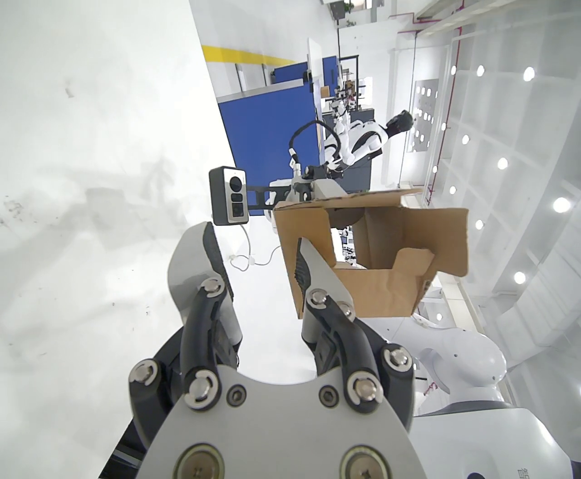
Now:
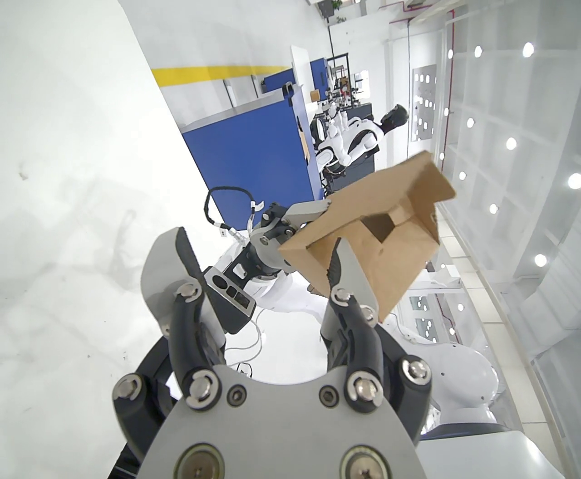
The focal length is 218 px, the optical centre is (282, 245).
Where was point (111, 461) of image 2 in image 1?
[122, 426]
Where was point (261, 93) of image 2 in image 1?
[269, 82]
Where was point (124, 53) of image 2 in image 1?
[174, 0]
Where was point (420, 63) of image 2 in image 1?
[423, 76]
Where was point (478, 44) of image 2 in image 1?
[481, 64]
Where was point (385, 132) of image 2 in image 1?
[389, 136]
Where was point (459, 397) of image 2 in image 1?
[470, 376]
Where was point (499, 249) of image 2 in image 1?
[481, 263]
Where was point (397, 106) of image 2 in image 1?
[404, 112]
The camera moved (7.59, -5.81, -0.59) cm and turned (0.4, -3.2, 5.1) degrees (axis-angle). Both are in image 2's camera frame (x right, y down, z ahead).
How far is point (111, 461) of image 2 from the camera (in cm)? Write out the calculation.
In image 1: (122, 426)
Lens distortion: too large to triangulate
Depth by eye ≈ 27.7 cm
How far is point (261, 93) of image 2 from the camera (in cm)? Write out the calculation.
In image 1: (269, 82)
Lens distortion: small
Corrected for the turn = (269, 82) rotated by (-0.4, 3.2, -5.1) degrees = (267, 86)
Disparity in y = 86 - 93 = -7 px, too small to triangulate
Depth by eye ≈ 254.0 cm
